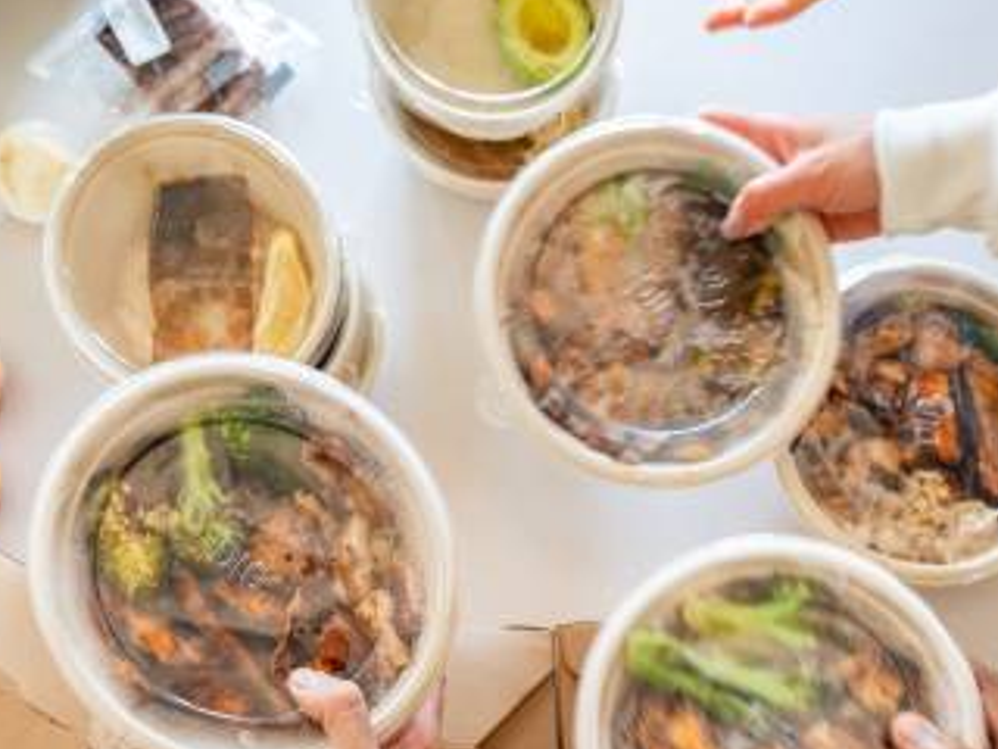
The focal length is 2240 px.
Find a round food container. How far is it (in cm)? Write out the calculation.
Location: (238, 566)
Opposite edges: (29, 563), (450, 566)
Apparent size = sqrt((450 - 29)**2 + (566 - 563)**2) = 421 px
Actual size ~ 18.5 cm
Depth = focal length * actual size / apparent size = 2240 * 18.5 / 421 = 98.4 cm
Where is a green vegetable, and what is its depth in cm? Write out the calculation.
Location: (712, 678)
Opposite edges: (625, 650), (809, 706)
Apparent size = sqrt((809 - 625)**2 + (706 - 650)**2) = 192 px
Actual size ~ 8.6 cm
Depth = focal length * actual size / apparent size = 2240 * 8.6 / 192 = 100.3 cm
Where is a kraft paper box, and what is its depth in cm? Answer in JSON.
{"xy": [17, 731], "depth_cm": 110.4}
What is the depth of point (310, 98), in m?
1.163
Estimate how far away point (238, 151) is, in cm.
106.3
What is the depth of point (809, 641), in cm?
99.9
